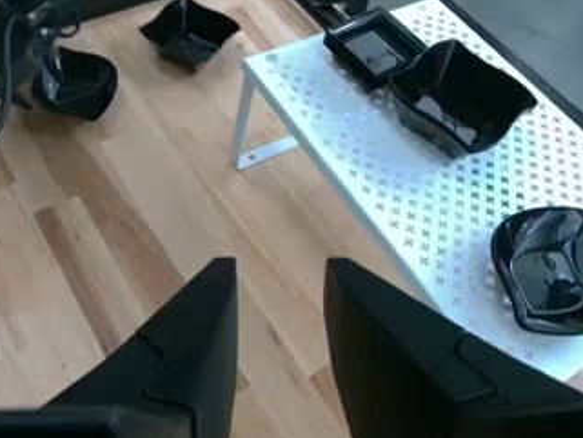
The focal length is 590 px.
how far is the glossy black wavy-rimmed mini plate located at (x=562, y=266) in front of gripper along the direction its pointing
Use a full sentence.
In the gripper's forward direction, the gap from the tips to the glossy black wavy-rimmed mini plate located at (x=562, y=266) measures 23.6cm.
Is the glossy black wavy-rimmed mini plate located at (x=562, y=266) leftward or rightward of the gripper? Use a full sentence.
Aligning the TCP with the glossy black wavy-rimmed mini plate located at (x=562, y=266) requires a shift to the right.
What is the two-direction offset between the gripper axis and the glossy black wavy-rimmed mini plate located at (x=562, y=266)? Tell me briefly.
Shift 19.8cm to the right and 12.7cm down.
